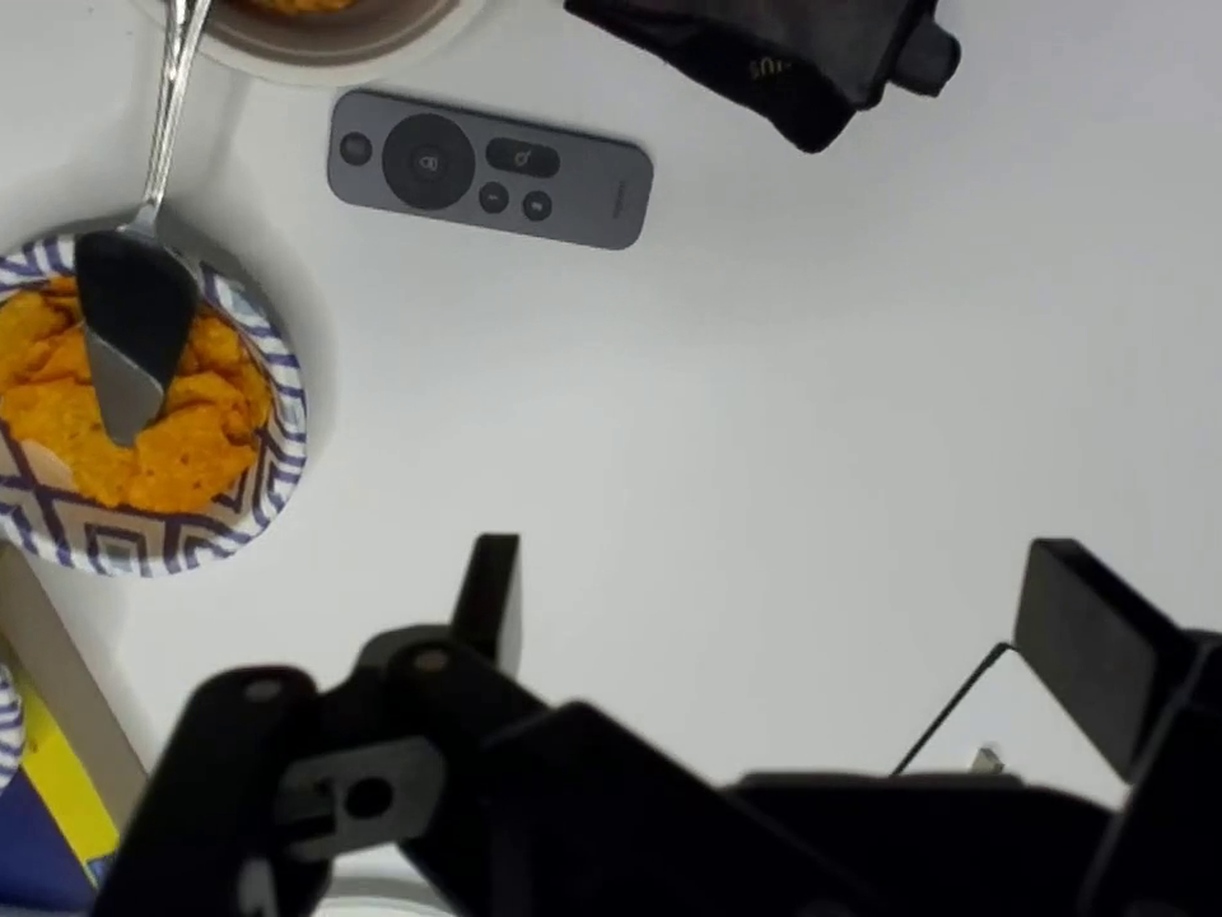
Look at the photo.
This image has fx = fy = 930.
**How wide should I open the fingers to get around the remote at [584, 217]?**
It's about 4.8 cm across.

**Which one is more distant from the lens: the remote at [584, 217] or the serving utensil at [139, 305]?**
The remote is farther.

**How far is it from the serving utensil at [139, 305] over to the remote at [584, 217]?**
Best guess: 19.0 cm.

